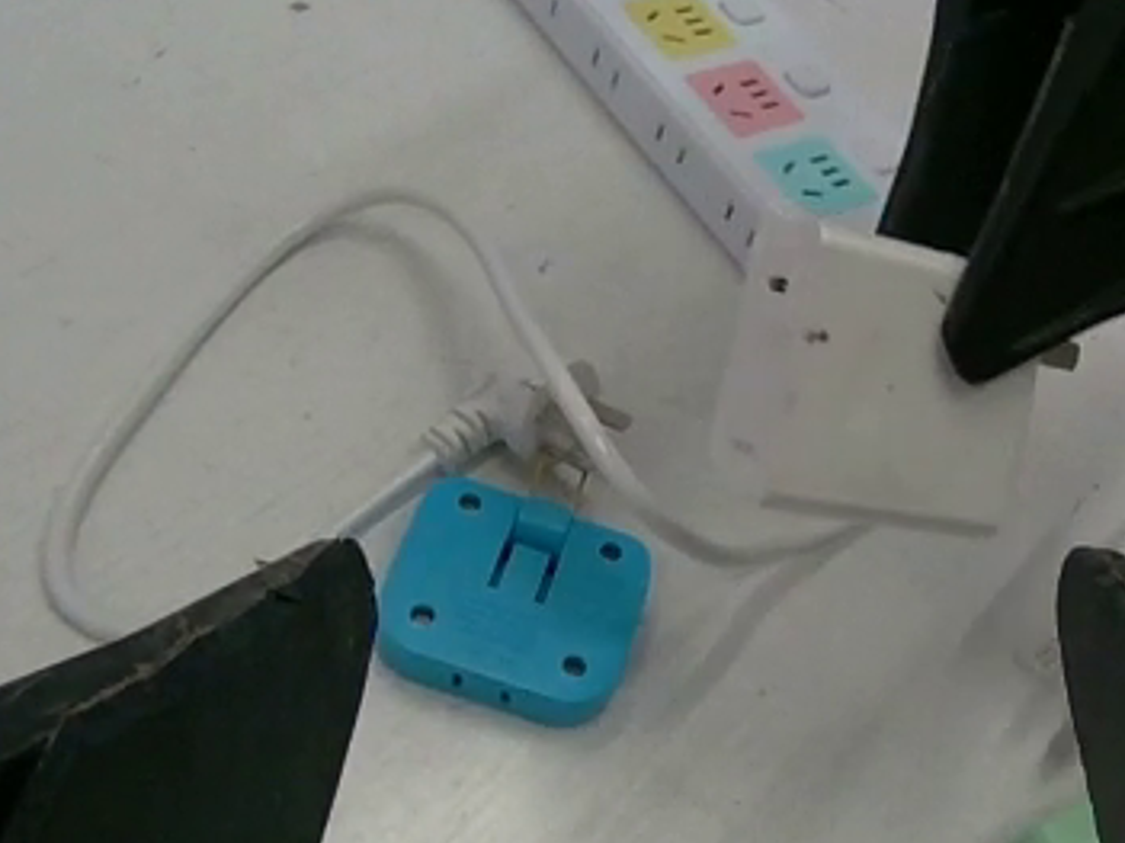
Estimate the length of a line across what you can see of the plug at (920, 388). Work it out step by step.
Physical size ≈ 6.1 cm
Opposite edges: (731, 350), (1029, 410)
Size in the image = sqrt((1029 - 731)^2 + (410 - 350)^2) = 304 px
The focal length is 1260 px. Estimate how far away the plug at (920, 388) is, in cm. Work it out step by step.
Depth = focal length * physical size / size in the image = 1260 * 6.1 / 304 = 25.3 cm
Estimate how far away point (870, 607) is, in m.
0.377
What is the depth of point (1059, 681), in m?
0.382
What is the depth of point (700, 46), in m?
0.460
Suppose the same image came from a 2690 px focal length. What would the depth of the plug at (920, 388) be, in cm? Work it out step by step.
Depth = focal length * physical size / size in the image = 2690 * 6.1 / 304 = 54.0 cm
